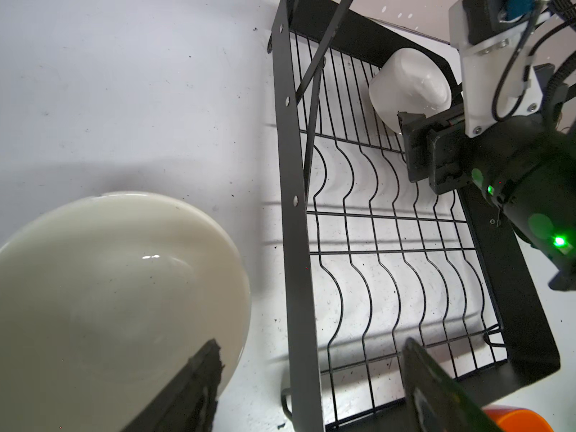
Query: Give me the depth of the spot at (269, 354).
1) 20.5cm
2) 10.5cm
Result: 1
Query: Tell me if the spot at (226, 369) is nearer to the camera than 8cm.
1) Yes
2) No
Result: 2
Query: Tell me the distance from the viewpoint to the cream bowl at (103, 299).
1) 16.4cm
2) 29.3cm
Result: 1
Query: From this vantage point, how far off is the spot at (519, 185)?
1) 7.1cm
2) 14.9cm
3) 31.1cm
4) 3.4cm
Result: 2
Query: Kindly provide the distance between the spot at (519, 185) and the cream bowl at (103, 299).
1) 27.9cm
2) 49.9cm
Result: 1
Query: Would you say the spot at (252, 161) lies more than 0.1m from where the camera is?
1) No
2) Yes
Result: 2
